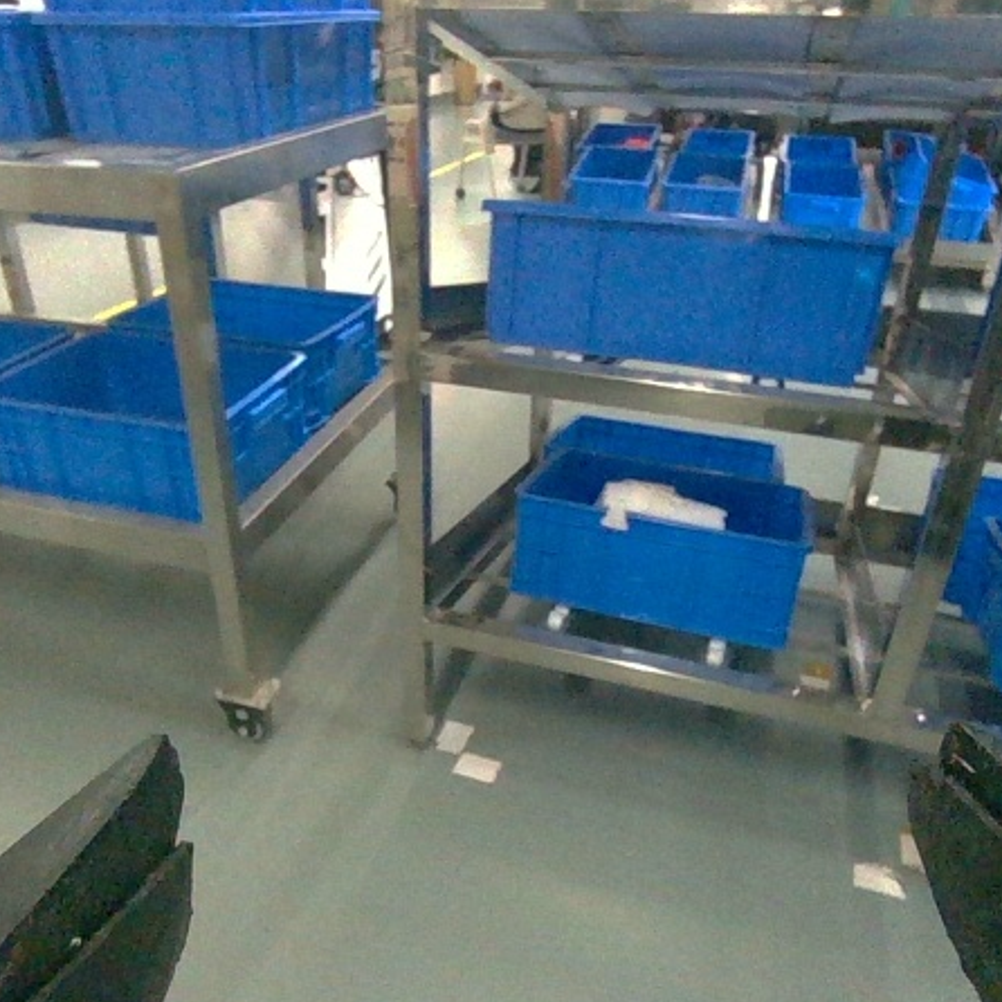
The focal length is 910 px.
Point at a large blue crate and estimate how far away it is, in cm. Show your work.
Pixel: (726, 585)
Edges: (520, 512), (801, 572)
Size in the image = √((801 - 520)² + (572 - 512)²) = 287 px
Actual size ≈ 40.8 cm
Distance from the camera = focal length × actual size / size in the image = 910 × 40.8 / 287 = 129.4 cm
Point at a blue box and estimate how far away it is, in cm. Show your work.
Pixel: (762, 299)
Edges: (490, 274), (880, 311)
Size in the image = √((880 - 490)² + (311 - 274)²) = 392 px
Actual size ≈ 45.7 cm
Distance from the camera = focal length × actual size / size in the image = 910 × 45.7 / 392 = 106.1 cm
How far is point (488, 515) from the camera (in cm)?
166.0
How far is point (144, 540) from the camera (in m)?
1.346
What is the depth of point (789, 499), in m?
1.487
